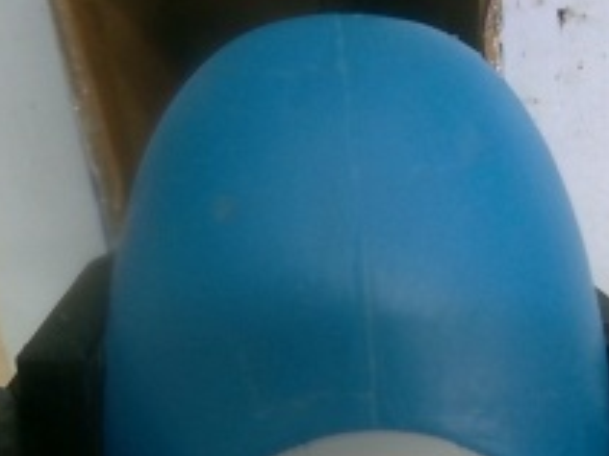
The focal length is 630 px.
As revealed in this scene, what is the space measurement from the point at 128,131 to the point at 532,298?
128 mm

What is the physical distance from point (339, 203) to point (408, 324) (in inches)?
0.59

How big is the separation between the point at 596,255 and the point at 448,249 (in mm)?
288

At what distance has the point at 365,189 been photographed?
7.0cm

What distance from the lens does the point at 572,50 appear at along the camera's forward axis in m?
0.305

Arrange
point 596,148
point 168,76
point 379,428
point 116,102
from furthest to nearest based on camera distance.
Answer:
point 596,148
point 168,76
point 116,102
point 379,428

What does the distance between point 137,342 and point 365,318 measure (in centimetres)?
2.6

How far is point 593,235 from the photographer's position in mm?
323

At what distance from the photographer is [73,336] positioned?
0.246 ft

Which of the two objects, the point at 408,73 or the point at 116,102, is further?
the point at 116,102

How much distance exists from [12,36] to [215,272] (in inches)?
11.42

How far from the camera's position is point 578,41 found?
11.97 inches

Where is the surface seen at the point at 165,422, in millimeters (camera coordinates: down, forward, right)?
(21, 65, -15)

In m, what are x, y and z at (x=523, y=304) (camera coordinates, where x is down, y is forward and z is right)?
(0.008, 0.069, 0.023)

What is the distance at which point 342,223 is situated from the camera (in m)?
0.068

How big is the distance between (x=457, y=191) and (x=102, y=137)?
0.105 metres

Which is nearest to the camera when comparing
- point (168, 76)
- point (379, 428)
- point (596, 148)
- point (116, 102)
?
point (379, 428)

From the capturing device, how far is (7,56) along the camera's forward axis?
305 millimetres

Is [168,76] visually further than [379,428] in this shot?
Yes

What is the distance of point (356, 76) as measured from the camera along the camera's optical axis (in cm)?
7.7

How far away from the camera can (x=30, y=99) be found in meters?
0.310

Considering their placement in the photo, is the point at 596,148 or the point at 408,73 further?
the point at 596,148

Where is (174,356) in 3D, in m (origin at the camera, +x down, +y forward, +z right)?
(0.014, 0.066, -0.014)
